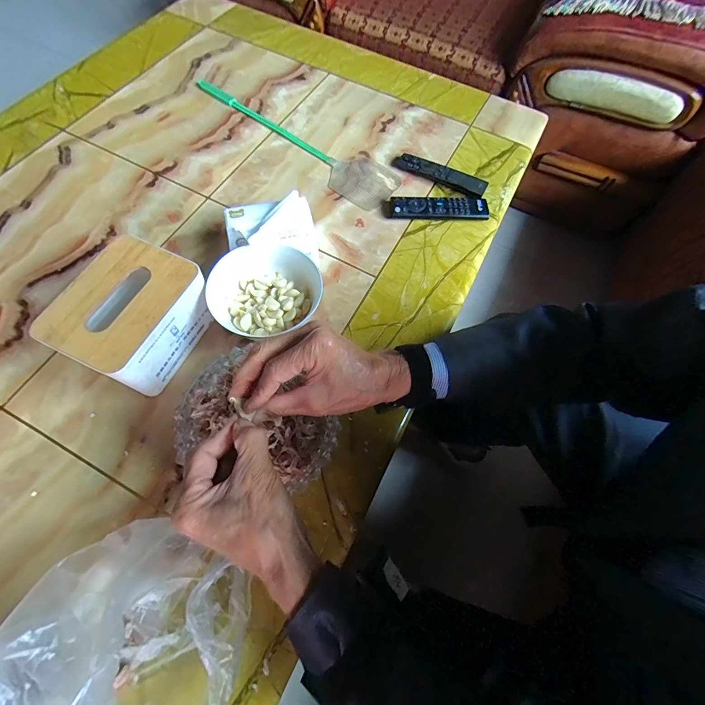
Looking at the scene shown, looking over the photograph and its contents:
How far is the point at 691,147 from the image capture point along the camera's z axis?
948 mm

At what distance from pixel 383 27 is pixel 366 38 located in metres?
0.06

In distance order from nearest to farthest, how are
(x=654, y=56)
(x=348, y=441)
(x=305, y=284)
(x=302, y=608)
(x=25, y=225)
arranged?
(x=302, y=608)
(x=348, y=441)
(x=305, y=284)
(x=25, y=225)
(x=654, y=56)

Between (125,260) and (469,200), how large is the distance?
1.716 feet

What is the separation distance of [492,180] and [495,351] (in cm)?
45.7

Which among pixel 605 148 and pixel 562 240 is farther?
pixel 562 240

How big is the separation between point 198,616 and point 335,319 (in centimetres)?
35.9

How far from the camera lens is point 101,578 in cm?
34.2

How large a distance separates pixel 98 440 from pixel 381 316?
0.39 meters

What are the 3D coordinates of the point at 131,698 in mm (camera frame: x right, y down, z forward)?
(-204, 320, 330)

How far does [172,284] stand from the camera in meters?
0.41

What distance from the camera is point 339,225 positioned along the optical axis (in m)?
0.59

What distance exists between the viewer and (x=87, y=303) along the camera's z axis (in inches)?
15.59

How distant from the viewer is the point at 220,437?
290 mm

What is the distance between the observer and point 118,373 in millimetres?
376

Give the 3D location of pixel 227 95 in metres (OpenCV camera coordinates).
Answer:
(-0.244, -0.502, 0.697)

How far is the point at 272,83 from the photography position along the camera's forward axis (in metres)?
0.73

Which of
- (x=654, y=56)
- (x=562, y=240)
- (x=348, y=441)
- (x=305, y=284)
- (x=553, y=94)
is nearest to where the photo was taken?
(x=348, y=441)

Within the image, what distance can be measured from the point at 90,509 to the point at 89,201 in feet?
1.57

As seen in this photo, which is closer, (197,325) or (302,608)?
(302,608)

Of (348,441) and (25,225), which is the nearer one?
(348,441)

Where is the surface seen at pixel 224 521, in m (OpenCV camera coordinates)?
(-0.090, 0.119, 0.251)

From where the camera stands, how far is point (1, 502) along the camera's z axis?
1.295ft
